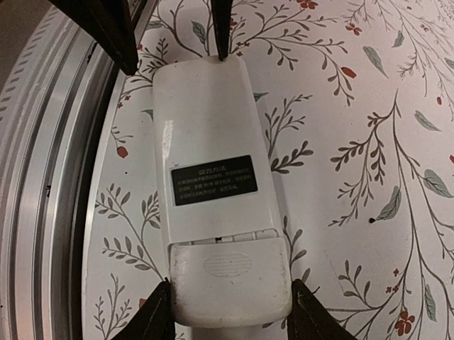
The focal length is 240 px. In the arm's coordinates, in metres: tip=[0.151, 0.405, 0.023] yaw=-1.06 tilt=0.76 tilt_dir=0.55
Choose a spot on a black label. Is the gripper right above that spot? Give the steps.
Black label: at (228, 177)
Going straight down, the gripper lands at: (231, 292)
Error right in the image: about -0.001 m
Error up in the image: about 0.050 m
Image right, in the arm's axes = (cos(yaw), sin(yaw)) = (cos(-1.06), sin(-1.06)) = (0.489, -0.872)
Image up, in the arm's axes = (-sin(yaw), cos(yaw)) = (0.872, 0.489)
Move = error right * image right + error up * image up = -0.001 * (0.489, -0.872) + 0.050 * (0.872, 0.489) = (0.043, 0.025) m
New position = tip + move = (0.151, 0.405) + (0.043, 0.025) = (0.194, 0.430) m
Length of the move = sqrt(0.043^2 + 0.025^2) = 0.050 m
Lined up (within 0.02 m)? 0.050 >= 0.02, so no
